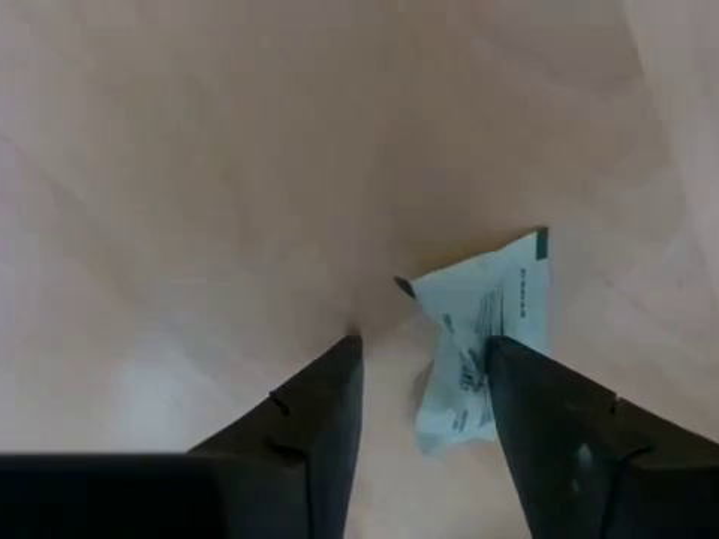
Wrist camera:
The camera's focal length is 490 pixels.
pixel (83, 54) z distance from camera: 7.7 centimetres
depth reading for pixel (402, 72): 8.0 centimetres
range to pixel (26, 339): 10.7 centimetres
